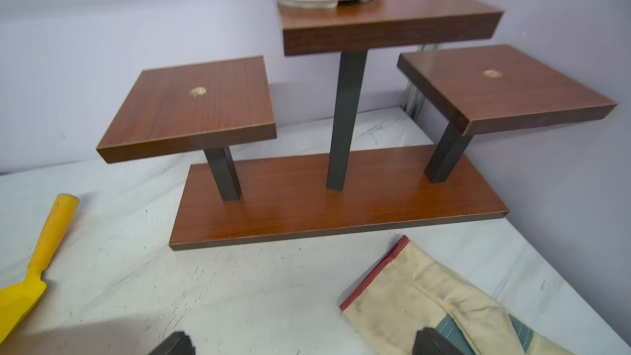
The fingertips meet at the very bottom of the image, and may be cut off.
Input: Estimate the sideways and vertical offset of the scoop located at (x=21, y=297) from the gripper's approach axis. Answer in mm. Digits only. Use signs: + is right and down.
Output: (-337, 128)
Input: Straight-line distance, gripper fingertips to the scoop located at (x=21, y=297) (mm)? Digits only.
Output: 388
